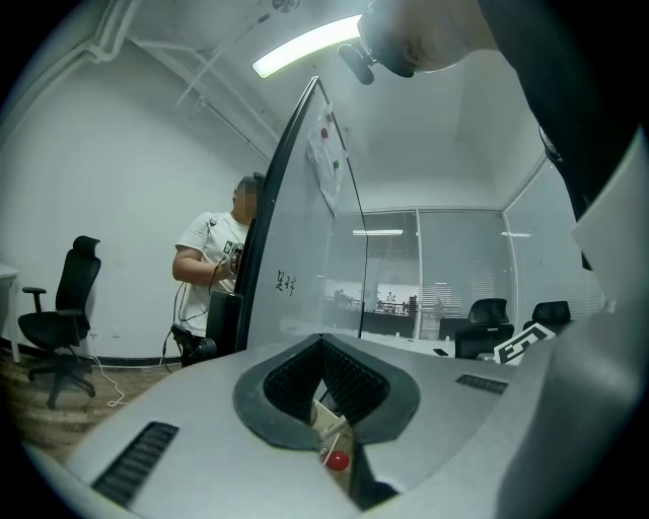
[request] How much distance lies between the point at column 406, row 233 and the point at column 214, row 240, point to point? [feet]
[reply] 6 feet
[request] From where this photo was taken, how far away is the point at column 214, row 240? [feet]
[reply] 2 feet
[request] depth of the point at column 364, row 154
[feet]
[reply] 7 feet
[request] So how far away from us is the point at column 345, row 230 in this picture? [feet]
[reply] 2 feet
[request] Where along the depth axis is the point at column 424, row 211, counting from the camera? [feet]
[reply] 6 feet
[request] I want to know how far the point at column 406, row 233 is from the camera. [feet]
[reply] 6 feet
